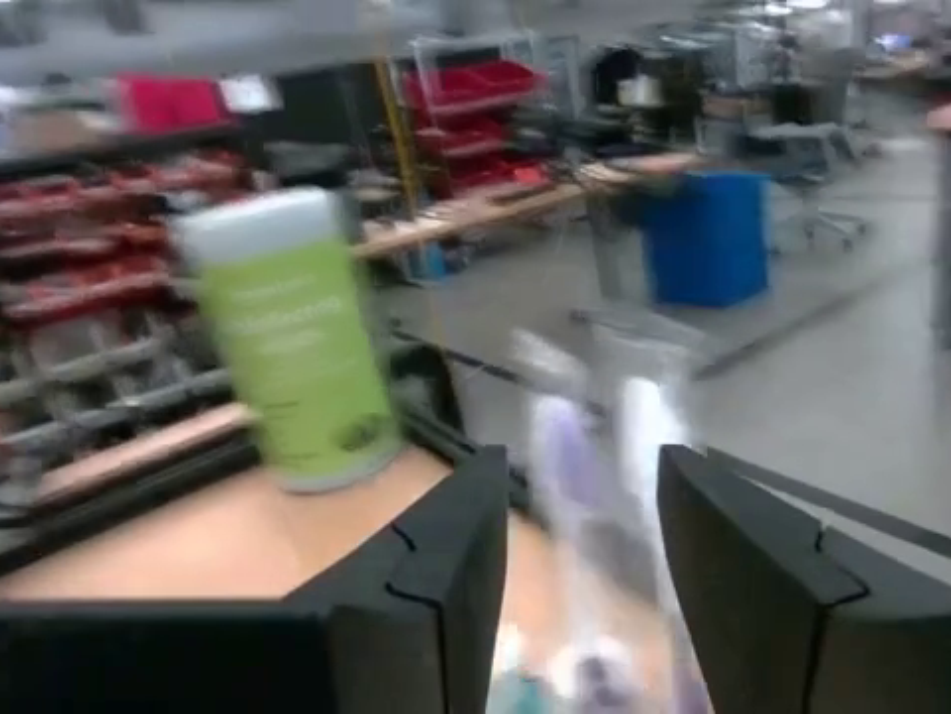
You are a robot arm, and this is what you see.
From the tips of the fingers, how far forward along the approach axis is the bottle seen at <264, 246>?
Ignoring sideways offset, the bottle seen at <264, 246> is ahead of the fingertips along the approach axis by 32 centimetres.
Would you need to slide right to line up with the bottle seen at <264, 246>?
No
